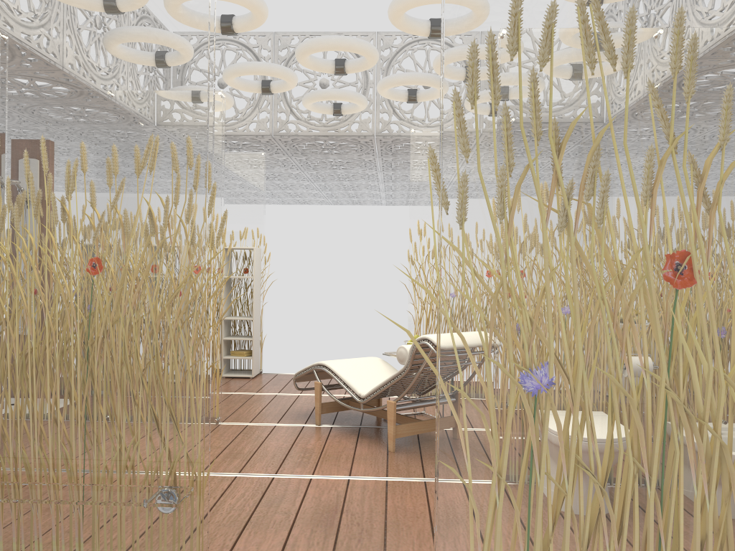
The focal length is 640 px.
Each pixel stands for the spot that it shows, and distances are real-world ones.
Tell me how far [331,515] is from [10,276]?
5.96 ft

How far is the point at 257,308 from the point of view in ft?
23.9

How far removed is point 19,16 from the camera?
2471mm

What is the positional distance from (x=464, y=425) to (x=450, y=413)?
0.03m

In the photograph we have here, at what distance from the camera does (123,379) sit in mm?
2459

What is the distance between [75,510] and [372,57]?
13.5 ft

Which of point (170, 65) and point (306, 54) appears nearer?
point (170, 65)

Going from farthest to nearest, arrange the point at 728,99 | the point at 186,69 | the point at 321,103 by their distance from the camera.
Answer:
the point at 321,103
the point at 186,69
the point at 728,99

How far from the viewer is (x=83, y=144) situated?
2463 mm

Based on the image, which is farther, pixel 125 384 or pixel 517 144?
pixel 125 384

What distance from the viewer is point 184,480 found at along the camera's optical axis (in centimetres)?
245

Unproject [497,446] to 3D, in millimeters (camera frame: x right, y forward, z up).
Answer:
(236, 1161, -312)

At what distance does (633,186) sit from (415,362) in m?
3.15

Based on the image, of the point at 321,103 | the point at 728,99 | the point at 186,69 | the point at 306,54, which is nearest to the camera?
the point at 728,99

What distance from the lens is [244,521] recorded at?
3.04 metres

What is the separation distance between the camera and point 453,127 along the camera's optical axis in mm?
1162

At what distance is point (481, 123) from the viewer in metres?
1.16

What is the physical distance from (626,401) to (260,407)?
15.7 ft

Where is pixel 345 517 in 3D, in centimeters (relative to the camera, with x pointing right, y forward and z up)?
(-11, 311, -118)

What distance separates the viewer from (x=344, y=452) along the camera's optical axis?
4.25 m

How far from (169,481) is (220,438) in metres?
2.15

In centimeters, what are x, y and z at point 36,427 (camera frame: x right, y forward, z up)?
(-128, 247, -59)

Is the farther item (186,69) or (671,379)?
(186,69)
